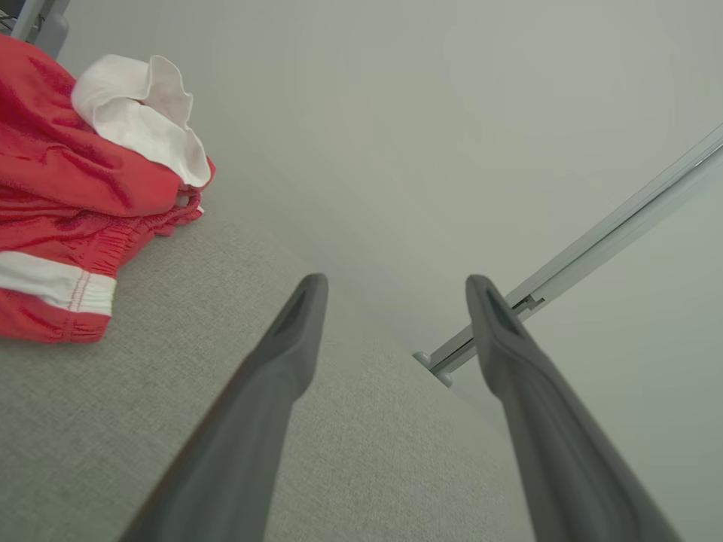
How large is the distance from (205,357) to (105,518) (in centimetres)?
10.6

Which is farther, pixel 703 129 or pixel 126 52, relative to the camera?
pixel 126 52

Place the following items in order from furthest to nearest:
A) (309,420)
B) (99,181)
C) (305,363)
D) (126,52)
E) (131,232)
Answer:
(126,52)
(309,420)
(131,232)
(99,181)
(305,363)

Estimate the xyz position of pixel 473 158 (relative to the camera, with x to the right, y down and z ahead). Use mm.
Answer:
(200, -201, 635)

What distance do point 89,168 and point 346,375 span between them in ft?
0.811

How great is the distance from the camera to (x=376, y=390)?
369 mm

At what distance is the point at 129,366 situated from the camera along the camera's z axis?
0.756ft

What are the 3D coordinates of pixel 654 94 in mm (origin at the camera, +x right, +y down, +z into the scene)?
(484, -294, 538)

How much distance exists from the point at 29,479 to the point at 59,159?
6.32 inches

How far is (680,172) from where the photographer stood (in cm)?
56.2

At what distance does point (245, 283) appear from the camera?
353 millimetres

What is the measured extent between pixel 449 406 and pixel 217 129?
0.636m

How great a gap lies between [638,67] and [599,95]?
7.1cm

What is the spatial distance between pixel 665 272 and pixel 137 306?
80.9cm

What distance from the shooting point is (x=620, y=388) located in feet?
2.383

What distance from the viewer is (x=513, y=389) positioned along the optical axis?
0.071 m

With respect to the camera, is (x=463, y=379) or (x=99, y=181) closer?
(x=99, y=181)

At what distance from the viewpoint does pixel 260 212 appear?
75.6 cm

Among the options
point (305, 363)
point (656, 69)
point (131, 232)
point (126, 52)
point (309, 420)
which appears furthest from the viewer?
point (126, 52)

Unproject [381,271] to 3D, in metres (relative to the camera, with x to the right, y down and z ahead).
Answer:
(0.043, 0.002, 0.749)

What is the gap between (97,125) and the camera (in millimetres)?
229

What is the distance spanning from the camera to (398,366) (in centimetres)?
43.4

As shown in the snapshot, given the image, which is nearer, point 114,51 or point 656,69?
point 656,69
